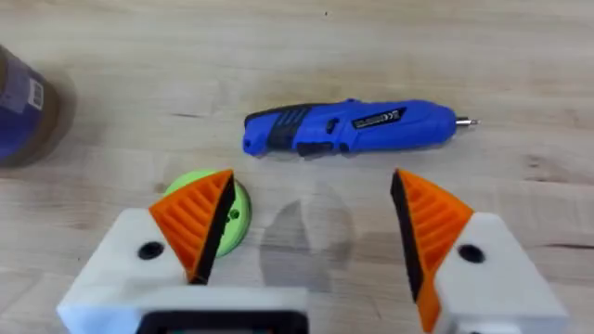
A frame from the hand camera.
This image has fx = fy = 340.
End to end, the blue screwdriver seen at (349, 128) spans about 9 in.
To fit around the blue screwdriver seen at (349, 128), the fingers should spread 2 in.
